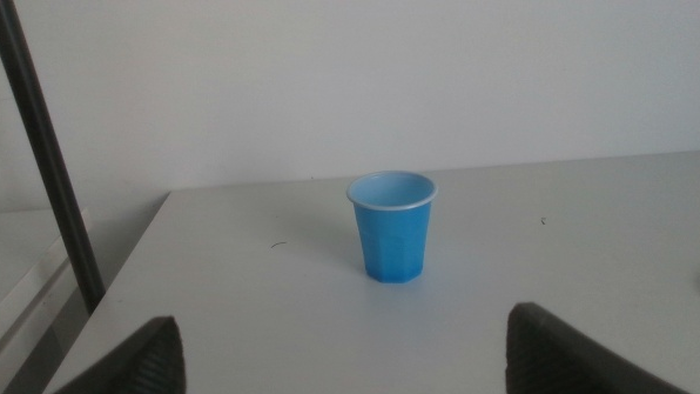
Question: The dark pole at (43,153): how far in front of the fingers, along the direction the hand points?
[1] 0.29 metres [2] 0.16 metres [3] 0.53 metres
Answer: [1]

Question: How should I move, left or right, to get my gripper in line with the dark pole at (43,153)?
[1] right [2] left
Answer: [2]

